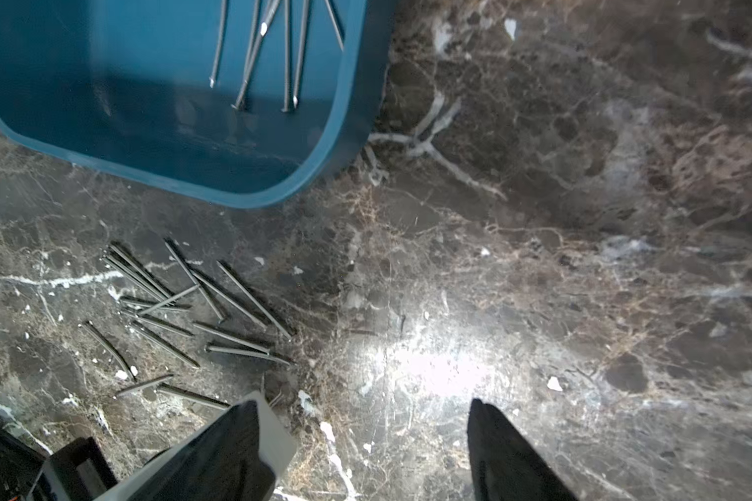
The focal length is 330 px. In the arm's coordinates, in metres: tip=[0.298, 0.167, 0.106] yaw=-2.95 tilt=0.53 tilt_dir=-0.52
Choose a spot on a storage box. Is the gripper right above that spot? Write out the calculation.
Storage box: at (93, 49)
Going straight down, the gripper lands at: (431, 305)
Offset right in the image: about -0.243 m
Offset up in the image: about 0.149 m
Image right, in the arm's axes = (cos(yaw), sin(yaw)) = (cos(-2.95), sin(-2.95)) = (-0.982, -0.190)
Image up, in the arm's axes = (-sin(yaw), cos(yaw)) = (0.190, -0.982)
Move = offset right * image right + offset up * image up = -0.243 * (-0.982, -0.190) + 0.149 * (0.190, -0.982) = (0.267, -0.100) m
New position = tip + move = (0.298, 0.167) + (0.267, -0.100) = (0.565, 0.067) m
Distance to move = sqrt(0.267^2 + (-0.100)^2) = 0.285 m
Lined up (within 0.02 m)? 0.285 >= 0.02, so no
